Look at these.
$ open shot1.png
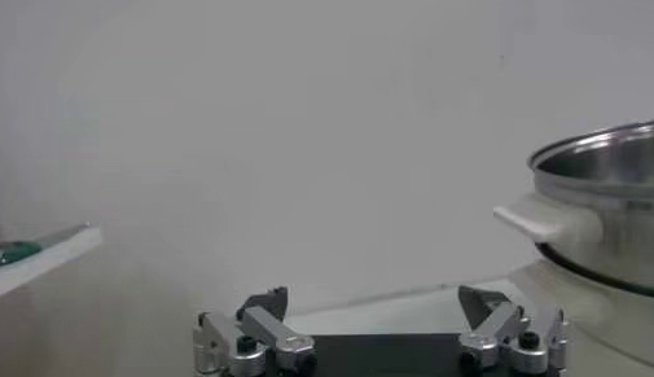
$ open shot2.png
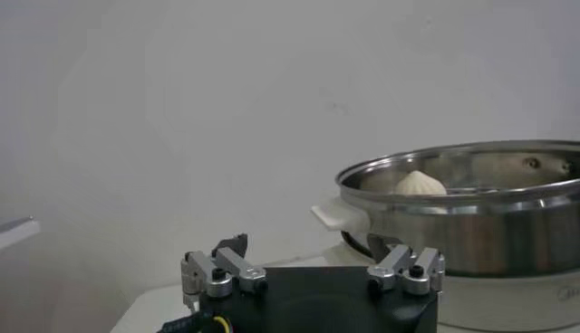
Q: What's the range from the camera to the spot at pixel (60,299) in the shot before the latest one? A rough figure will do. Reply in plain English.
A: Estimated at 71 cm.
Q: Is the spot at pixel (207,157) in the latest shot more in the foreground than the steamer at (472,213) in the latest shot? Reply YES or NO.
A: NO
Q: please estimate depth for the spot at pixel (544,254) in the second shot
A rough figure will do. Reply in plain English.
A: Depth: 23 cm.
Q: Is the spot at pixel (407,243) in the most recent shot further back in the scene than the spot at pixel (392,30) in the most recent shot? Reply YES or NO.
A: NO
